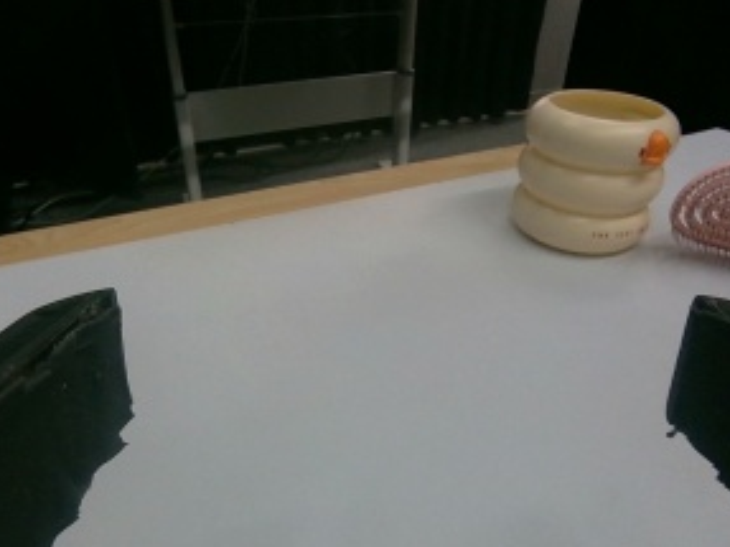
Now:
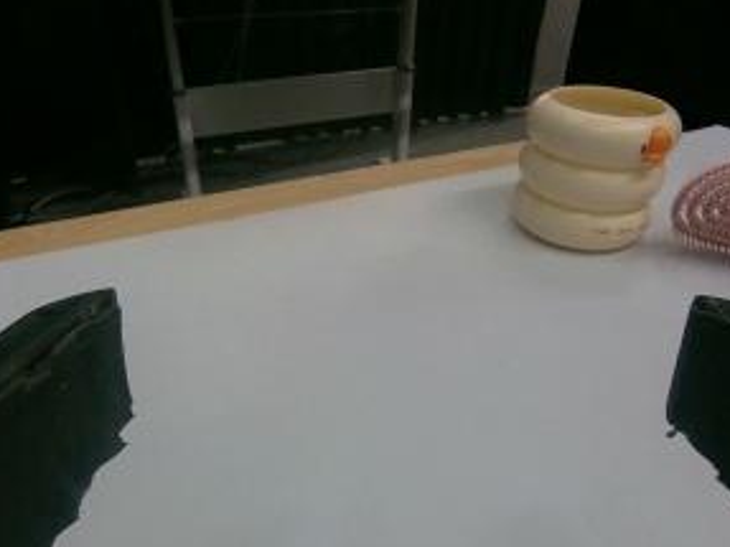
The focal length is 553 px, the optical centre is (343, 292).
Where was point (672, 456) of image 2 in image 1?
[672, 457]
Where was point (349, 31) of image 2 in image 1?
[349, 35]
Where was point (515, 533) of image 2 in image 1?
[514, 536]
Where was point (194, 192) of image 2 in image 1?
[195, 196]
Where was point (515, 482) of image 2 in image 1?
[514, 485]
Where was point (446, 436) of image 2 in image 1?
[445, 440]
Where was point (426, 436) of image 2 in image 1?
[425, 440]
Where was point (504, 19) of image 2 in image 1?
[504, 22]
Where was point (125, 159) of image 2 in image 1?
[126, 163]
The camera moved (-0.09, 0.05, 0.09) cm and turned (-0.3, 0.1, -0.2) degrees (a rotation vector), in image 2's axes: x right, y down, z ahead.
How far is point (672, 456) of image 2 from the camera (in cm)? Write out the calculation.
Match in image 1: (672, 457)
Lens distortion: small
Corrected for the turn = (672, 457) rotated by (0.3, -0.1, 0.2) degrees = (670, 455)
Shift in x = 670 - 672 = -2 px, too small to triangulate
Depth by eye ≈ 25.4 cm
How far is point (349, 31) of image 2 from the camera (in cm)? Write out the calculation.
Match in image 1: (349, 35)
Lens distortion: small
Corrected for the turn = (349, 35) rotated by (0.3, -0.1, 0.2) degrees = (349, 31)
Shift in x = 349 - 349 = 0 px, too small to triangulate
Depth by eye ≈ 198.2 cm
